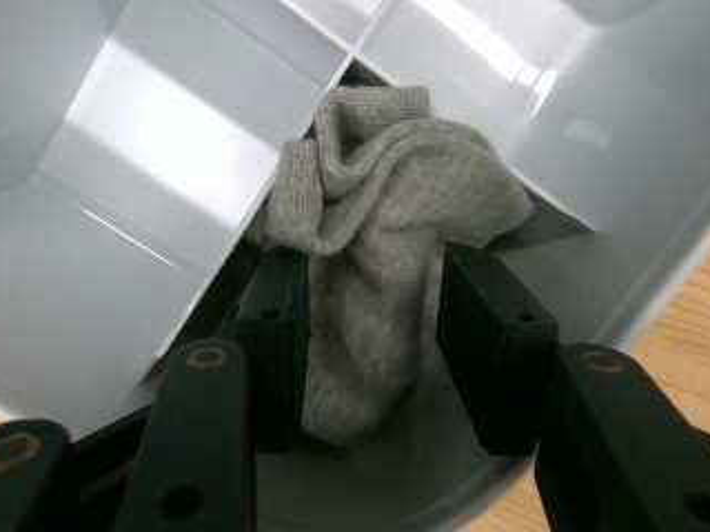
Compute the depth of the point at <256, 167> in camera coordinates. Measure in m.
0.142 metres.

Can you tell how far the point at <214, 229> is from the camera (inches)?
5.7 inches.

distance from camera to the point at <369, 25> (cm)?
12.6 centimetres.

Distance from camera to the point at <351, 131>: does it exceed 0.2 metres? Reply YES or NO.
NO.

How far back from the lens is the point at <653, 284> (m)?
0.078 metres.

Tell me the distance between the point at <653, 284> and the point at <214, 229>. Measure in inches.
4.4 inches.

